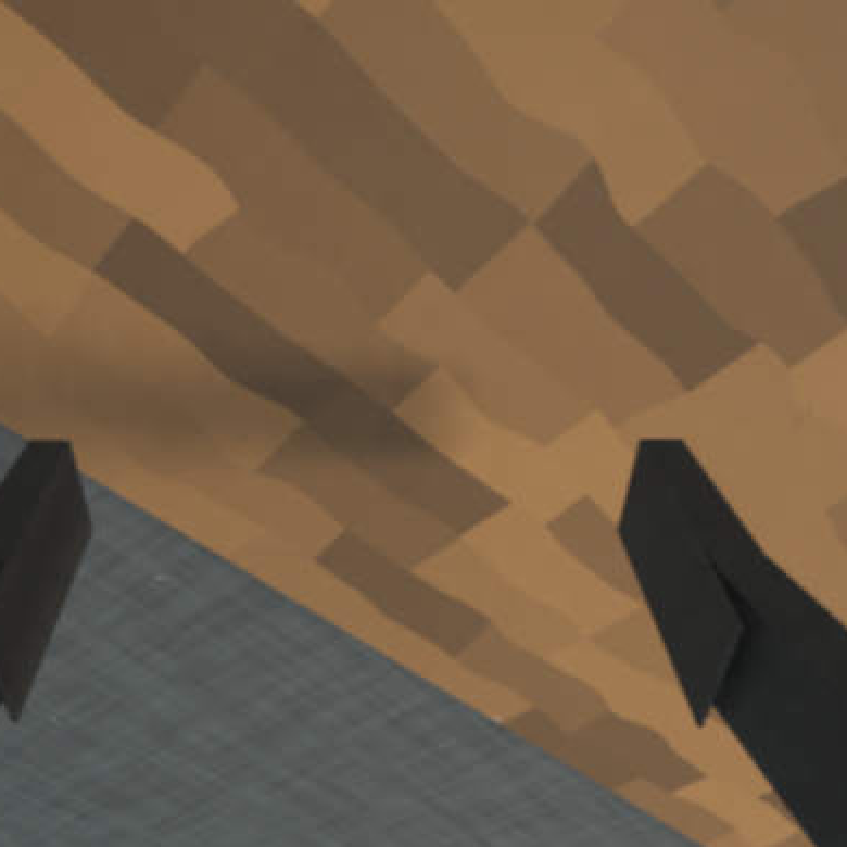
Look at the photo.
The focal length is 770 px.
From the end effector fingertips to the spot at (x=541, y=722) it is 10.9 centimetres.
The separation between the fingertips and the spot at (x=759, y=845) measures 20.0 centimetres.
